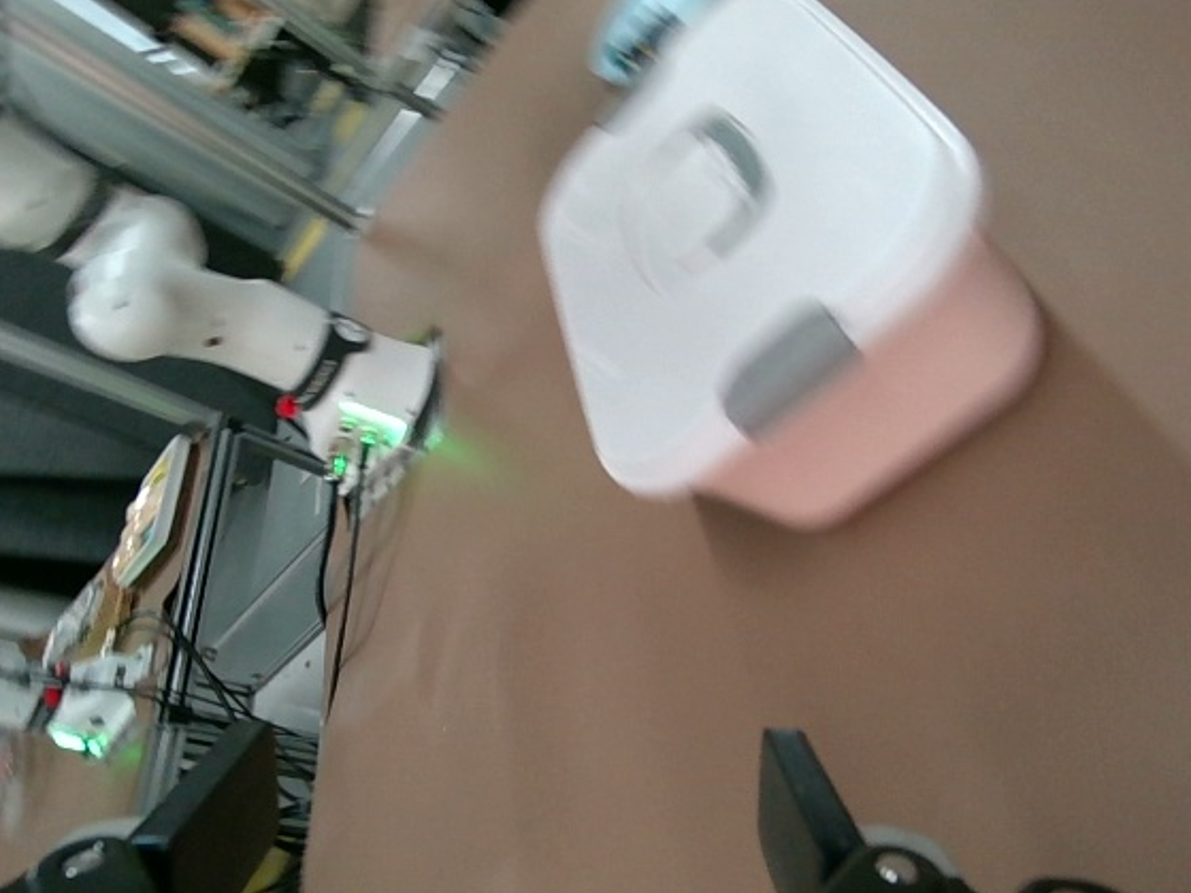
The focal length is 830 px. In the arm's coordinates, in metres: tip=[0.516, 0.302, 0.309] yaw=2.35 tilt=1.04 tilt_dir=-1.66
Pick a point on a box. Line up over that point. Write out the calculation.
Box: at (768, 295)
Going straight down, the gripper lands at: (1116, 868)
Error right in the picture ≈ -0.011 m
Error up in the picture ≈ 0.228 m
Picture right, in the arm's axes = (cos(yaw), sin(yaw)) = (cos(2.35), sin(2.35)) = (-0.703, 0.711)
Picture up, in the arm's axes = (-sin(yaw), cos(yaw)) = (-0.711, -0.703)
Move = error right * picture right + error up * picture up = -0.011 * (-0.703, 0.711) + 0.228 * (-0.711, -0.703) = (-0.154, -0.168) m
Target = tip + move = (0.516, 0.302) + (-0.154, -0.168) = (0.362, 0.134) m
Distance to move = sqrt((-0.154)^2 + (-0.168)^2) = 0.228 m
Lined up before moving (within 0.02 m)? 0.228 >= 0.02, so no
